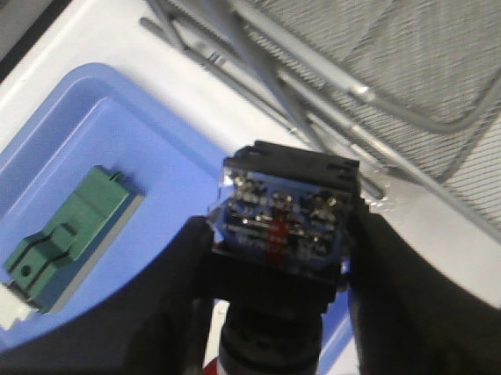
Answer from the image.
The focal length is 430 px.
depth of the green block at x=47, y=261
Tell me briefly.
From the viewpoint of this photo, the green block at x=47, y=261 is 34.0 centimetres away.

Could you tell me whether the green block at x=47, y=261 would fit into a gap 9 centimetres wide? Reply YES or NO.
YES

